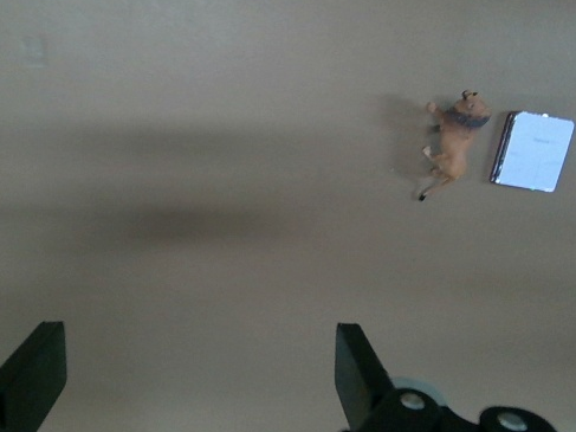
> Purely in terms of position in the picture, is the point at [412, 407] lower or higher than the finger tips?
Lower.
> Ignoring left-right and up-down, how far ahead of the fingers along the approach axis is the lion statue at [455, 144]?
31 centimeters.
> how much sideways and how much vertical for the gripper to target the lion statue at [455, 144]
24 centimeters to the right, then 5 centimeters up.
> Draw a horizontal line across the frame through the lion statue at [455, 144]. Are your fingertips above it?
No.
